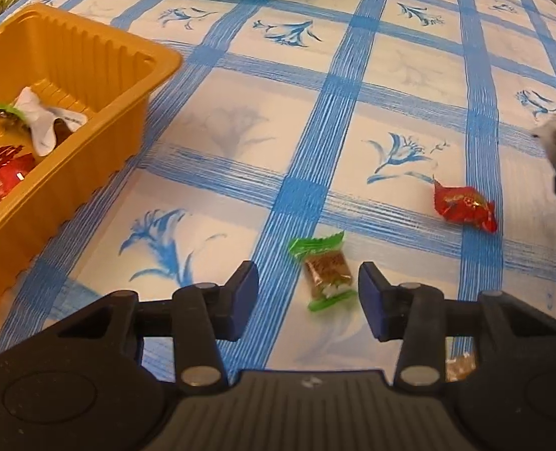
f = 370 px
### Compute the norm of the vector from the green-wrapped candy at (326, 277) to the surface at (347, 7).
~30.6cm.

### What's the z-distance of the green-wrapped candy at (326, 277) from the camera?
~18.4cm.

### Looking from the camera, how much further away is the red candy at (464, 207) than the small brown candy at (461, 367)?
~3.9cm.

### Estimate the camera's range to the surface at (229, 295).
~10.2cm.

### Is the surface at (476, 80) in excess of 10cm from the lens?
Yes.

